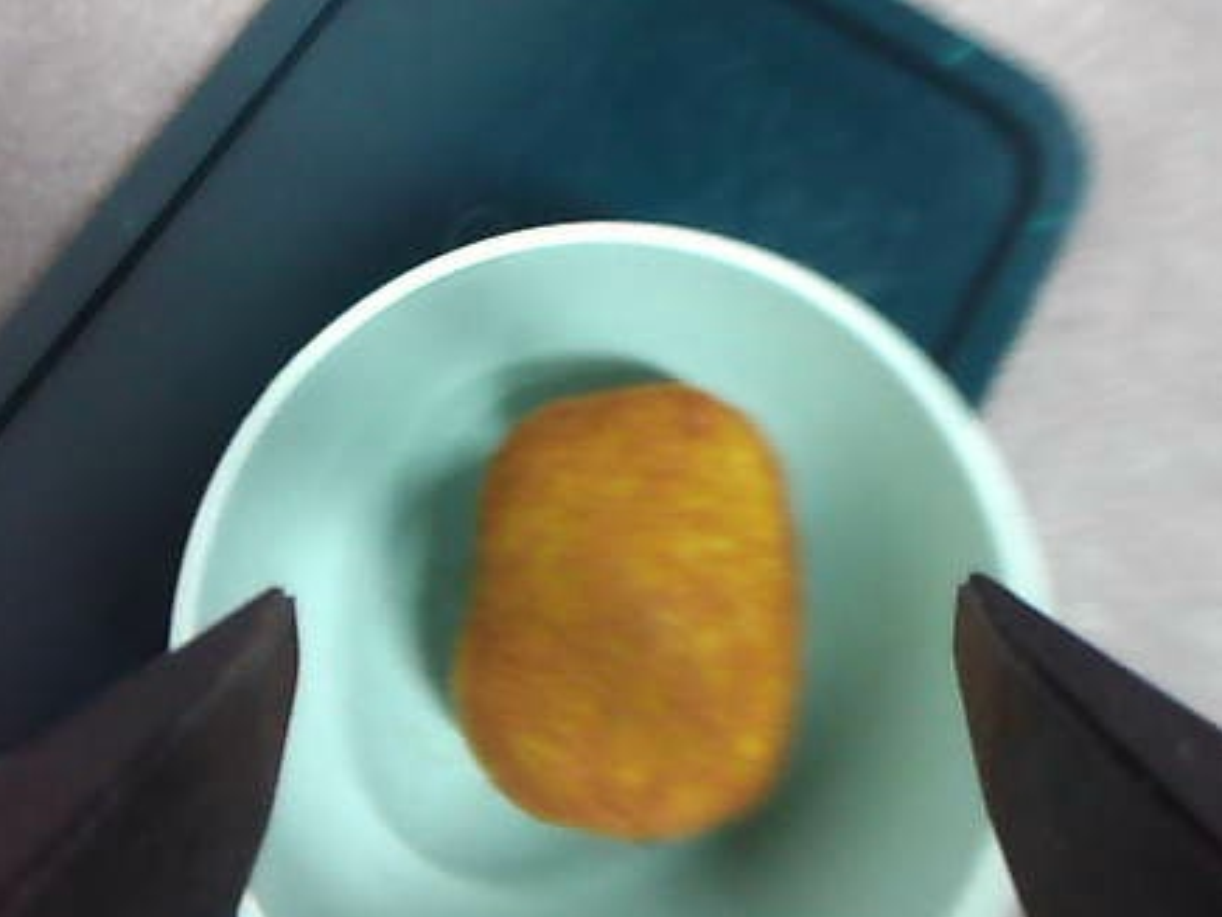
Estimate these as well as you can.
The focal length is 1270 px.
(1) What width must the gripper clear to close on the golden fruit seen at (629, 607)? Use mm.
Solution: It's about 52 mm across.
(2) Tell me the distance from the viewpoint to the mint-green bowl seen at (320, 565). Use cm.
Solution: Estimated at 21.1 cm.
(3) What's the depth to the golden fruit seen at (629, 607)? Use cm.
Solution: Approximately 18.9 cm.
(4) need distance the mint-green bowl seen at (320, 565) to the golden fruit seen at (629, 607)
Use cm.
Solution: roughly 5.5 cm
